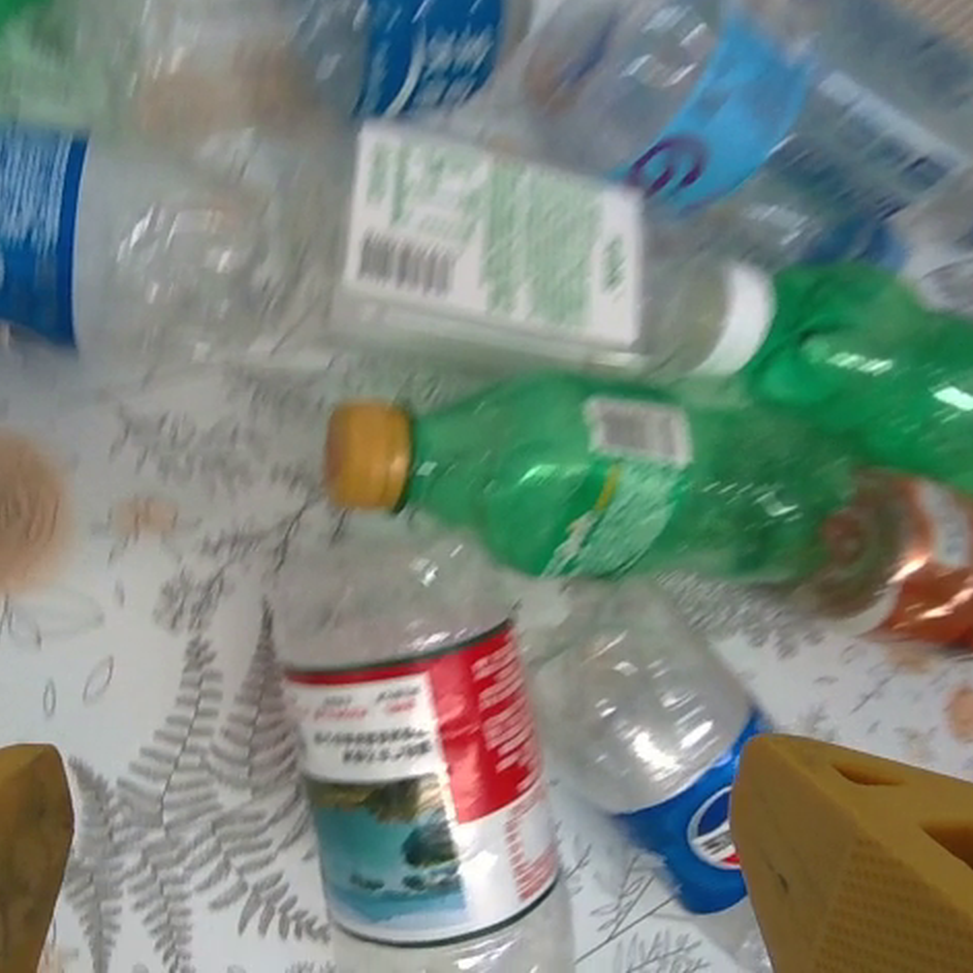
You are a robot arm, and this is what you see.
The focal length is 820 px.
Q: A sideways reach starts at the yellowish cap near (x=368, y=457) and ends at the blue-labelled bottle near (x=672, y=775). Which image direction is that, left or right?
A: Right.
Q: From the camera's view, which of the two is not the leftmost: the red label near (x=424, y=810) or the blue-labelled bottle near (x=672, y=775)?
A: The blue-labelled bottle.
